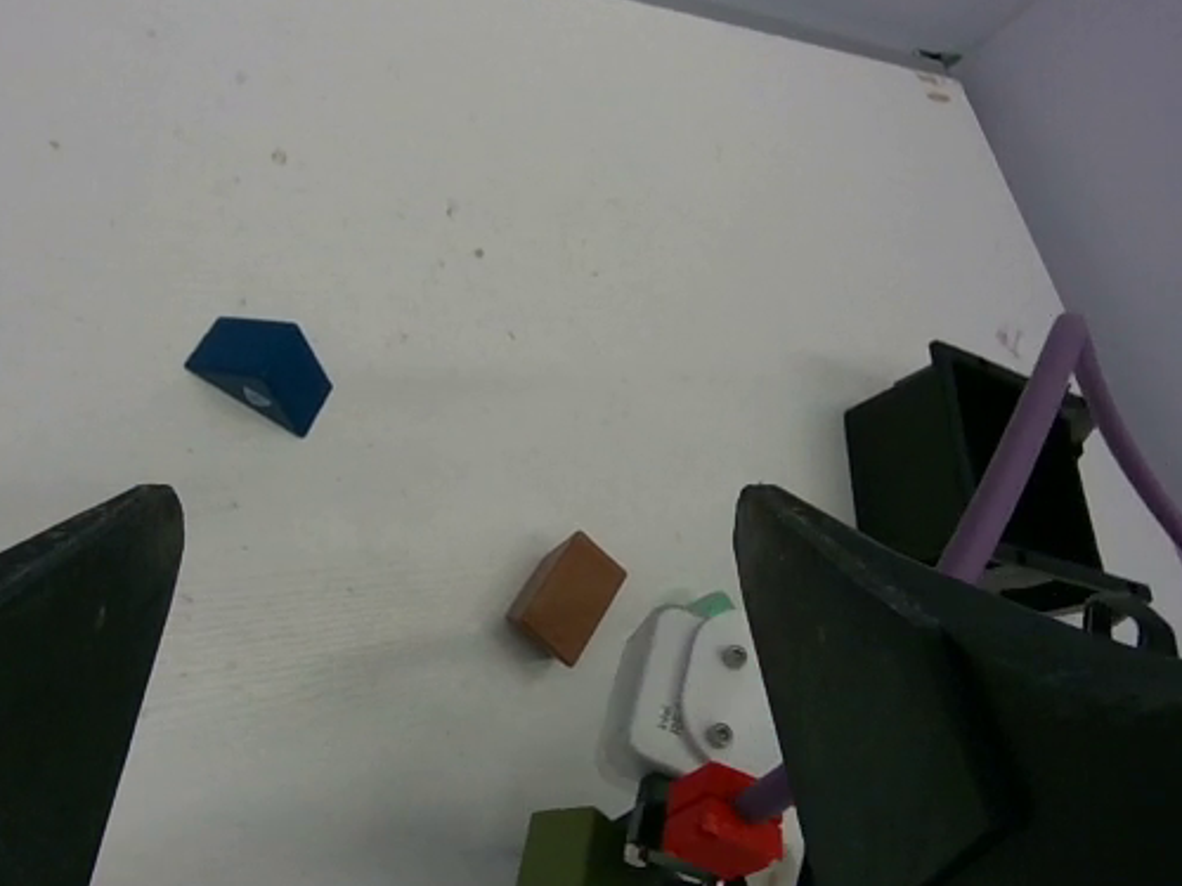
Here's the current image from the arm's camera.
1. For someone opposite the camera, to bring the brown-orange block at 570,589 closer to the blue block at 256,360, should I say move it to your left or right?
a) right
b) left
a)
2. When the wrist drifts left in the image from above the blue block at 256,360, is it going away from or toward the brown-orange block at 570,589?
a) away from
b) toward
a)
